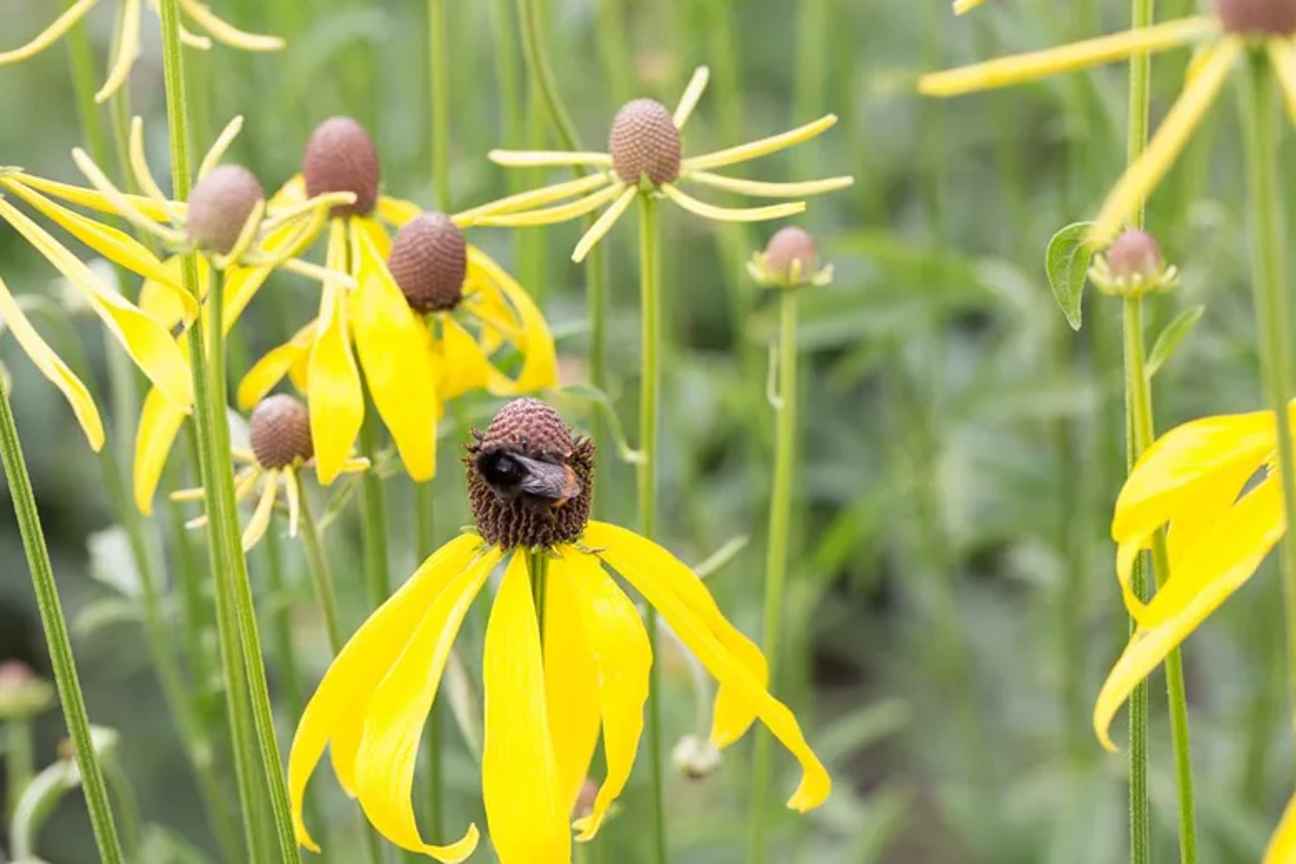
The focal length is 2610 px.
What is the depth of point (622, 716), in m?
0.34
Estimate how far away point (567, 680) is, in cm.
34.9
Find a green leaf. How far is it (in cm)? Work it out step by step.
Location: (1070, 268)
Edge pixels: (1070, 325), (1071, 223)
Apparent size = √((1071 - 1070)² + (325 - 223)²) = 102 px
Real size ≈ 1.3 cm
Depth = focal length × real size / apparent size = 2610 × 1.3 / 102 = 33.3 cm
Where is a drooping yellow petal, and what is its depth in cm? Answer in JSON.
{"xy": [520, 743], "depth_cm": 32.6}
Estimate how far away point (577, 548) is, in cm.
34.6
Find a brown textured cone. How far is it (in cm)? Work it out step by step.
Location: (542, 446)
Edge pixels: (528, 548), (532, 398)
Apparent size = √((532 - 528)² + (548 - 398)²) = 150 px
Real size ≈ 2.0 cm
Depth = focal length × real size / apparent size = 2610 × 2.0 / 150 = 34.8 cm
